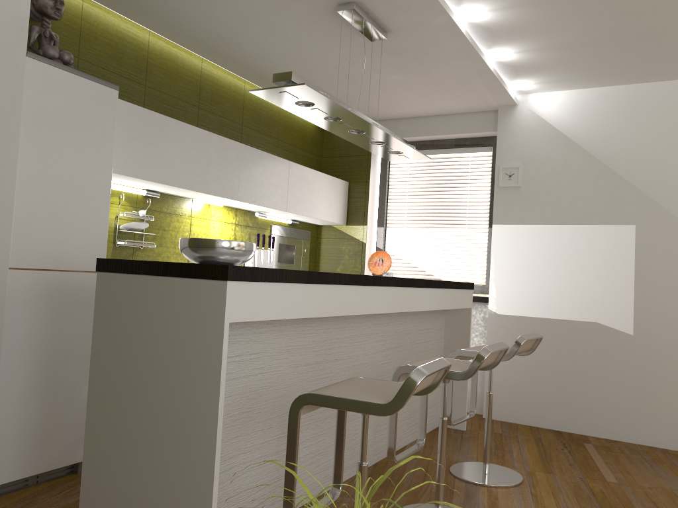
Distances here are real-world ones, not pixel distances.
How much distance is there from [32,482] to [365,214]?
145 inches

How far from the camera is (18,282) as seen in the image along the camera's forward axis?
9.02 ft

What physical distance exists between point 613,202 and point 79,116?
382cm

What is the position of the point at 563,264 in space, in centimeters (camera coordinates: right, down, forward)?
(181, 8, 473)

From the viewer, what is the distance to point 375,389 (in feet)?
6.58

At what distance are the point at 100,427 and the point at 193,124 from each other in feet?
8.85

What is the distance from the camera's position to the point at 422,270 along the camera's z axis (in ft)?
18.5

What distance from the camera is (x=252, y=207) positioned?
15.4ft

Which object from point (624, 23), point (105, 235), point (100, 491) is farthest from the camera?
point (624, 23)

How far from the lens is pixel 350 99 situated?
5.12 m

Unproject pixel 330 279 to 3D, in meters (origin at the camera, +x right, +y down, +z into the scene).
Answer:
(-0.04, 0.11, 2.58)

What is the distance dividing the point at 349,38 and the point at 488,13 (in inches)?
34.6

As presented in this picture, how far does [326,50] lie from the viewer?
4040 mm

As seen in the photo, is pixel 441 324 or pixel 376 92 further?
pixel 376 92

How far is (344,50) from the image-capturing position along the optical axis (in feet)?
13.2

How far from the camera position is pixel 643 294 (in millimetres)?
4443

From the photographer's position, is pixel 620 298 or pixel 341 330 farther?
pixel 620 298

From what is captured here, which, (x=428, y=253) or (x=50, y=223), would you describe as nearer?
(x=50, y=223)

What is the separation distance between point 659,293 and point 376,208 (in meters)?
2.63

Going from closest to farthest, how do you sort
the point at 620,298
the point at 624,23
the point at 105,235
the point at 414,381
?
the point at 414,381 < the point at 105,235 < the point at 624,23 < the point at 620,298

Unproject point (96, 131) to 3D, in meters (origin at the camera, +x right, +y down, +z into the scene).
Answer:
(-1.28, -0.64, 3.09)

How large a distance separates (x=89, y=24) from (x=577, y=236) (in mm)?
3817

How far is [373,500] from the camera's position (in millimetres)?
2965
